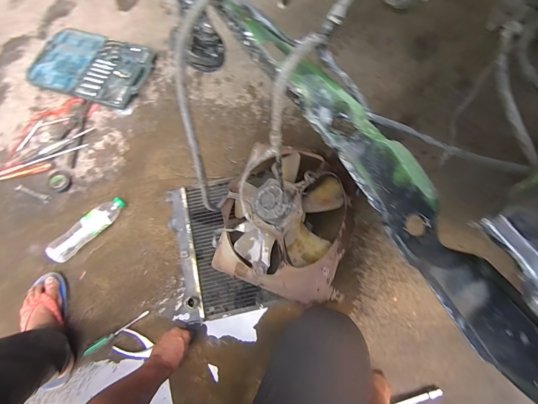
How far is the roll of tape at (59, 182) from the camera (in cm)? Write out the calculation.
Edge pixels: (47, 181), (72, 181)
Physical span across the view ≈ 7.2 cm
Span in pixels = 72 - 47 = 25 px
Focal length ≈ 300 px
Distance = focal length × physical span / span in pixels = 300 × 7.2 / 25 = 86.4 cm
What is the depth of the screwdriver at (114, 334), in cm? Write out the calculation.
Edge pixels: (82, 355), (149, 311)
Physical span across the view ≈ 20.2 cm
Span in pixels = √((149 - 82)² + (355 - 311)²) = 80 px
Distance = focal length × physical span / span in pixels = 300 × 20.2 / 80 = 75.8 cm
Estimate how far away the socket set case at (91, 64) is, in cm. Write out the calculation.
Edge pixels: (39, 52), (144, 82)
Physical span across the view ≈ 35.9 cm
Span in pixels = √((144 - 39)² + (82 - 52)²) = 109 px
Distance = focal length × physical span / span in pixels = 300 × 35.9 / 109 = 98.8 cm
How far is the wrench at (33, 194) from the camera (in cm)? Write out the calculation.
Edge pixels: (16, 186), (49, 200)
Physical span across the view ≈ 10.8 cm
Span in pixels = √((49 - 16)² + (200 - 186)²) = 36 px
Distance = focal length × physical span / span in pixels = 300 × 10.8 / 36 = 90.0 cm
